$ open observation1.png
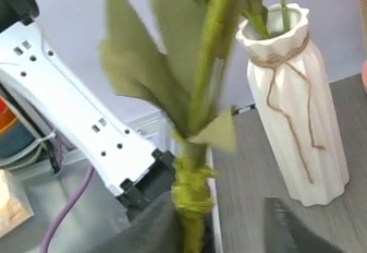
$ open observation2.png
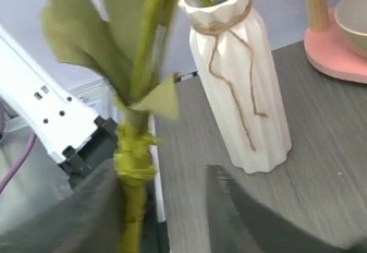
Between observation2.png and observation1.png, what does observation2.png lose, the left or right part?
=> Left.
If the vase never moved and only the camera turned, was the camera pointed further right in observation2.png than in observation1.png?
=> Yes.
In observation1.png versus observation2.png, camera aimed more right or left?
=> Left.
